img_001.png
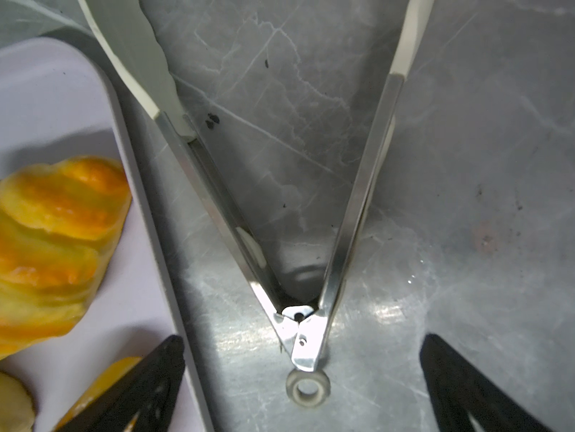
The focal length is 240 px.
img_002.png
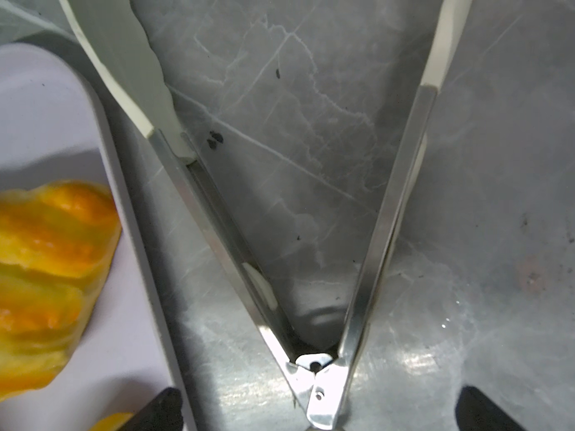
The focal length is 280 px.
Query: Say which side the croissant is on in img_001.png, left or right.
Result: left
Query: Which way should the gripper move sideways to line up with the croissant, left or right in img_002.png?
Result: left
